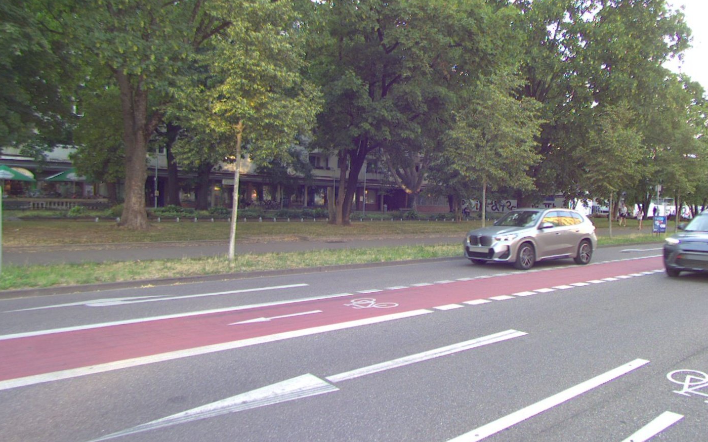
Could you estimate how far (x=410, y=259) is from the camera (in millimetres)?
14365

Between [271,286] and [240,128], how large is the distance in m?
4.56

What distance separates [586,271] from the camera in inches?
477

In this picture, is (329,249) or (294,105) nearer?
(294,105)

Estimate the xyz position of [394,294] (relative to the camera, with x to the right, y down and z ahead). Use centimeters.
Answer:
(71, 123, 881)

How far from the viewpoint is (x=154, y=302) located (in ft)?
26.5

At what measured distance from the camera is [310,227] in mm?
21349

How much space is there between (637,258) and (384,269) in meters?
8.92

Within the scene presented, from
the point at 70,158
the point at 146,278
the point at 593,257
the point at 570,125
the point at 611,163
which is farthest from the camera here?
the point at 570,125

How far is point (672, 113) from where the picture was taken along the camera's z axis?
123 ft

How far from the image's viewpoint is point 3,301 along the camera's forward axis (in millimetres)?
8239

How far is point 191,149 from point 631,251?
52.3 ft

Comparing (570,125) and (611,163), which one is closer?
(611,163)

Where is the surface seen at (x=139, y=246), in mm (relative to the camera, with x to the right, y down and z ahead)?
(-6421, 714, 15335)

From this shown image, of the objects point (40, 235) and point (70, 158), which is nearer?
point (40, 235)

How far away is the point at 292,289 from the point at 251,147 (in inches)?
158

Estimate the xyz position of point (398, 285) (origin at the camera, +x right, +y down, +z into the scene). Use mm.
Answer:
(867, 1214, 9816)

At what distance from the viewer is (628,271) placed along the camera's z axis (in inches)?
480

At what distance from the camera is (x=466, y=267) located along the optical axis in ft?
42.9

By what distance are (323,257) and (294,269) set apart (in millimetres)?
2256

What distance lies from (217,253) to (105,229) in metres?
5.25

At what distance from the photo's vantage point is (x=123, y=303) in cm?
798

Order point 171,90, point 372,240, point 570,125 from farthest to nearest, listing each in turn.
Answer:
1. point 570,125
2. point 372,240
3. point 171,90
